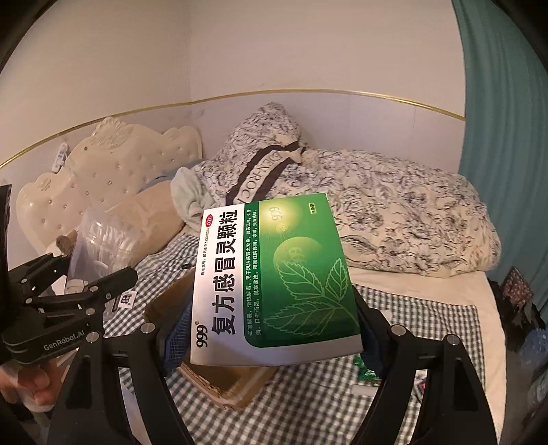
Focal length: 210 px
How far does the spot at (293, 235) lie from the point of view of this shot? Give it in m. 0.101 meters, roughly.
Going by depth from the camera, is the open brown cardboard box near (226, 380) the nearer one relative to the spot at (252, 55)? Yes
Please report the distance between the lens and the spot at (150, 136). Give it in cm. 124.3 centimeters or so.
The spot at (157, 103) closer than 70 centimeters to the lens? No
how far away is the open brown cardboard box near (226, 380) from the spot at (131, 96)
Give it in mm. My estimate is 1740 millimeters.
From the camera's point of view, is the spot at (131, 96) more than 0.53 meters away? Yes
